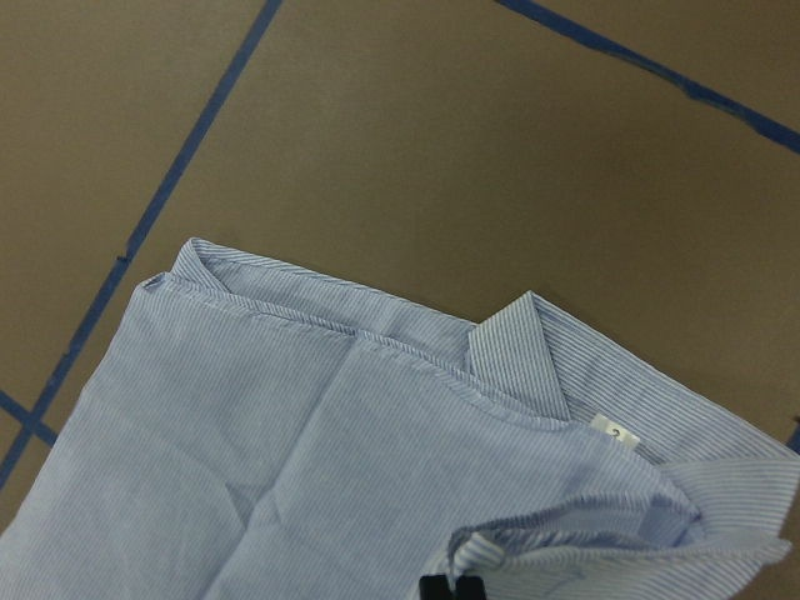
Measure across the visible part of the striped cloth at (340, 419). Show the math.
Real size ≈ 39.7 cm
Edges: (69, 419), (740, 419)
Size in pixels = 740 - 69 = 671 px
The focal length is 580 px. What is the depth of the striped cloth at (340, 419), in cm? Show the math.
Depth = focal length × real size / size in pixels = 580 × 39.7 / 671 = 34.3 cm
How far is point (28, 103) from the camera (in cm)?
39.6
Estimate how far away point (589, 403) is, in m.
0.320
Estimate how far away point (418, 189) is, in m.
0.347
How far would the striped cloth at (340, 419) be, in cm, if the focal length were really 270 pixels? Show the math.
Depth = focal length × real size / size in pixels = 270 × 39.7 / 671 = 16.0 cm
